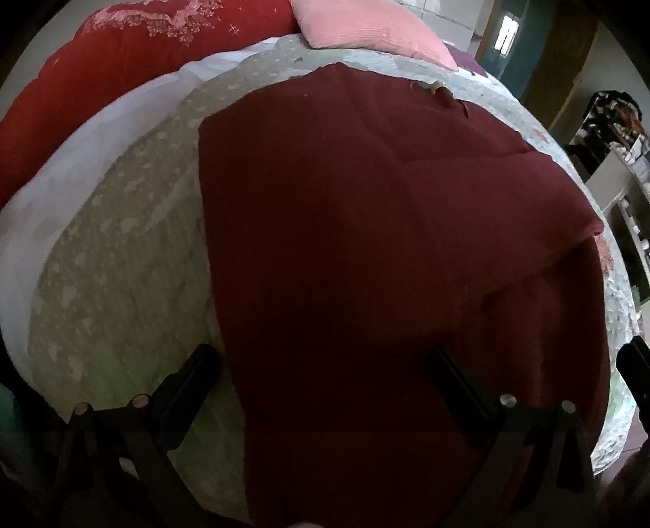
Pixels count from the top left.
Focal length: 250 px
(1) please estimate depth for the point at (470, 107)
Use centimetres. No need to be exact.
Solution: Around 25 cm.
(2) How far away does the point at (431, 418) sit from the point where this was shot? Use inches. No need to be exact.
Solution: Around 3 in.
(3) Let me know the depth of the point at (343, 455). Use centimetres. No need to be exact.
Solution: Around 8 cm.
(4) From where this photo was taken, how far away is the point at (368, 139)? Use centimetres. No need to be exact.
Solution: Around 15 cm.
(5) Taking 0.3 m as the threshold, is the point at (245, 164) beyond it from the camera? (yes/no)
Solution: No.
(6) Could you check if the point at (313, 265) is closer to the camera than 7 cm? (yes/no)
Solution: No.
